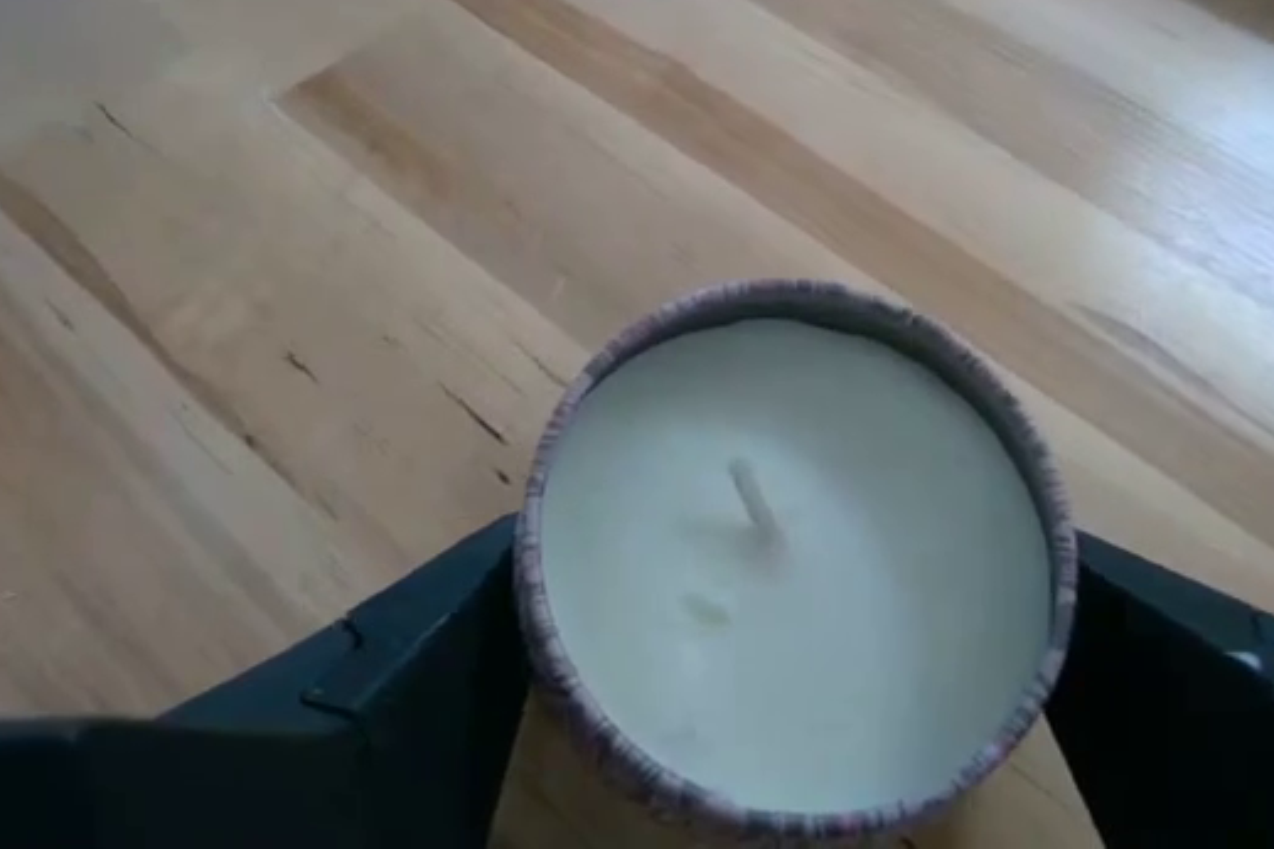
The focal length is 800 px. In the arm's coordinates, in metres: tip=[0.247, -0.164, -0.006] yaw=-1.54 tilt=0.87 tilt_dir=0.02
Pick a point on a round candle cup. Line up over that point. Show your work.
Round candle cup: at (798, 557)
Where the gripper would land: (789, 542)
Error right in the image ≈ -0.001 m
Error up in the image ≈ -0.010 m
Image right, in the arm's axes = (cos(yaw), sin(yaw)) = (cos(-1.54), sin(-1.54)) = (0.031, -1.000)
Image up, in the arm's axes = (-sin(yaw), cos(yaw)) = (1.000, 0.031)
Move = error right × image right + error up × image up = -0.001 × (0.031, -1.000) + (-0.010) × (1.000, 0.031) = (-0.010, 0.001) m
Goal = tip + move = (0.247, -0.164) + (-0.010, 0.001) = (0.237, -0.163) m
Distance to move = √((-0.010)² + 0.001²) = 0.010 m
Lined up to begin with (within 0.02 m)? 0.010 < 0.02, so yes
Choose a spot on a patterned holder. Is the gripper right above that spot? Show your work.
Patterned holder: at (820, 303)
Where the gripper would land: (789, 542)
Error right in the image ≈ 0.002 m
Error up in the image ≈ 0.019 m
Image right, in the arm's axes = (cos(yaw), sin(yaw)) = (cos(-1.54), sin(-1.54)) = (0.031, -1.000)
Image up, in the arm's axes = (-sin(yaw), cos(yaw)) = (1.000, 0.031)
Move = error right × image right + error up × image up = 0.002 × (0.031, -1.000) + 0.019 × (1.000, 0.031) = (0.019, -0.001) m
Goal = tip + move = (0.247, -0.164) + (0.019, -0.001) = (0.266, -0.165) m
Distance to move = √(0.019² + (-0.001)²) = 0.019 m
Lined up (within 0.02 m)? 0.019 < 0.02, so yes
